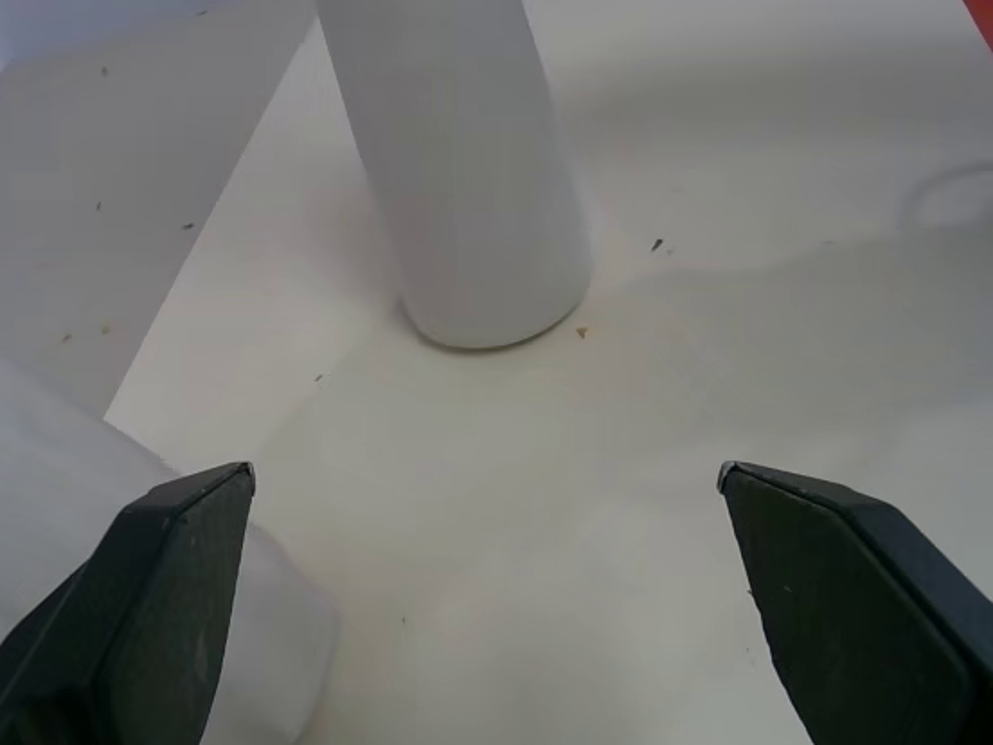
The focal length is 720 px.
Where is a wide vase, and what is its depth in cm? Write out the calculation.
Pixel: (463, 180)
Endpoints: (369, 186), (557, 132)
Size in the image = √((557 − 369)² + (186 − 132)²) = 196 px
Physical size ≈ 6.7 cm
Distance from the camera = focal length × physical size / size in the image = 720 × 6.7 / 196 = 24.6 cm
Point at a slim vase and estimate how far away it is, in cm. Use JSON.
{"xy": [22, 540], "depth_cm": 13.9}
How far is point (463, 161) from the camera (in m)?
0.225
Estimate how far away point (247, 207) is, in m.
0.418
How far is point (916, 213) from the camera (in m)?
0.257
